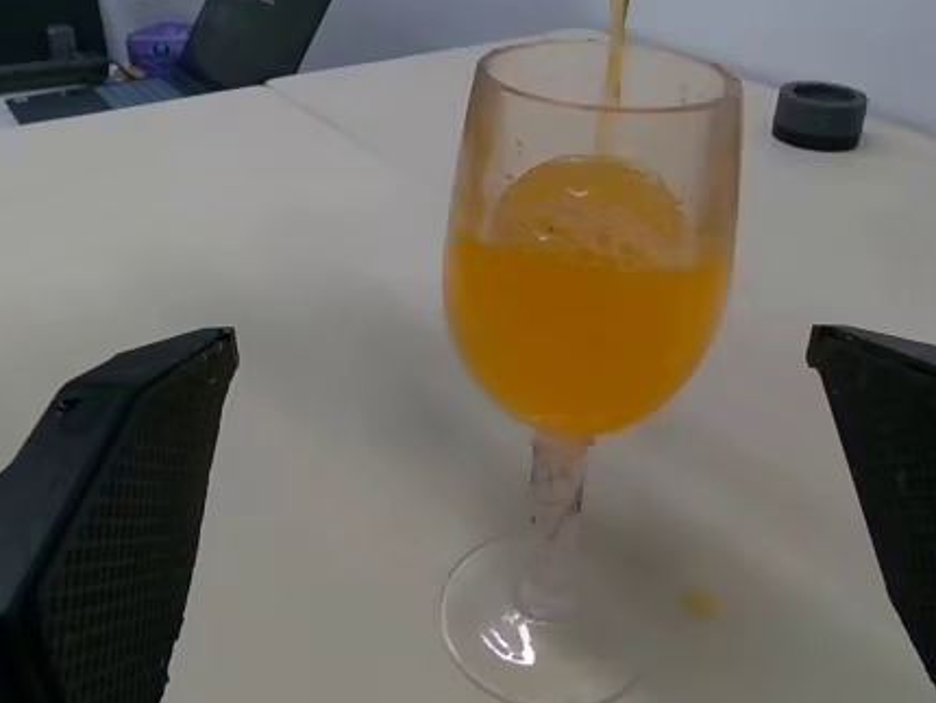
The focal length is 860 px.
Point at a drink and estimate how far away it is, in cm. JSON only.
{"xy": [586, 294], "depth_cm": 18.2}
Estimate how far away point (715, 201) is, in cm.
18.6
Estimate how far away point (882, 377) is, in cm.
8.8
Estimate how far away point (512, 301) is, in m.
0.190
